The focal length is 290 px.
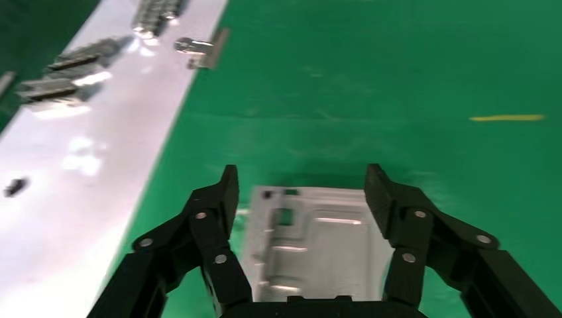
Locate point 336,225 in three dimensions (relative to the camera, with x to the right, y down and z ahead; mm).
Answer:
(45, 52, 238)

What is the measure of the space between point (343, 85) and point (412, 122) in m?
0.08

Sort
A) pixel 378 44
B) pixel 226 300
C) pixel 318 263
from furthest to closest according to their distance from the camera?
pixel 378 44
pixel 318 263
pixel 226 300

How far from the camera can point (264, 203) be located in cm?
26.3

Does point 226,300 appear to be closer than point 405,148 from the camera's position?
Yes

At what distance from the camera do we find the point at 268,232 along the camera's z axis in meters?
0.25

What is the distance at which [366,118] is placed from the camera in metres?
0.28

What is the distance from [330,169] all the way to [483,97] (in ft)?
0.51

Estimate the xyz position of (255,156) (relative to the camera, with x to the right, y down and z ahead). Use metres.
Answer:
(-0.027, -0.006, 0.296)

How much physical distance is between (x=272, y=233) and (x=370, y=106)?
0.16m

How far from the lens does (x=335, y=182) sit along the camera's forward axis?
10.24 inches

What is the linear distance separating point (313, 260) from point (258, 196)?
75mm

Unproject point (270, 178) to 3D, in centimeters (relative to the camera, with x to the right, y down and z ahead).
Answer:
(-1.1, 1.5, 27.9)

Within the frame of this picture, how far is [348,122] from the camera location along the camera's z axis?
0.29 m

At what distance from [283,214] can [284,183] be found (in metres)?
0.03

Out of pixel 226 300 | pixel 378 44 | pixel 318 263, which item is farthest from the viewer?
pixel 378 44

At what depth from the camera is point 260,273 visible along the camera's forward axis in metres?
0.23

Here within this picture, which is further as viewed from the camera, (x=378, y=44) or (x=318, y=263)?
(x=378, y=44)

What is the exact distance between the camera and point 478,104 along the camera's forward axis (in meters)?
0.26

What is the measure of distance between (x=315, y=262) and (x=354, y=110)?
154mm

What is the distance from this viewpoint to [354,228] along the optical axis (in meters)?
0.23

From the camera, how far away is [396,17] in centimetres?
34.5
